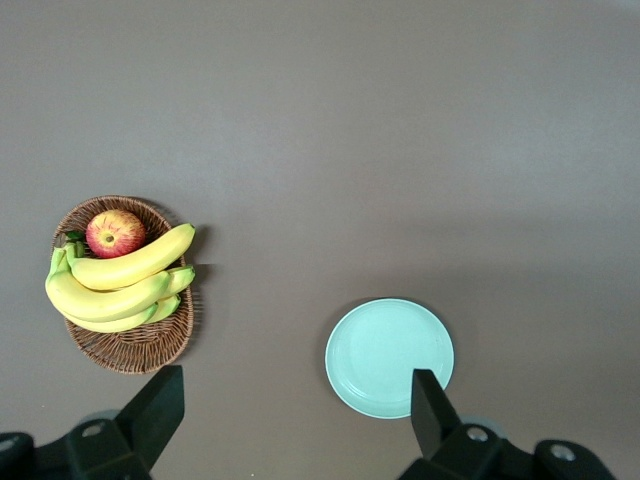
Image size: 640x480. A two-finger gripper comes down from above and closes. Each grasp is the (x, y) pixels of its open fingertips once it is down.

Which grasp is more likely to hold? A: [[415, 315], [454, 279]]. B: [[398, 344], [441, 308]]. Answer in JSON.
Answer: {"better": "B", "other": "finger_hits_object"}

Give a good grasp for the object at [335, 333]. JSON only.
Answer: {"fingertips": [[404, 345], [433, 308]]}

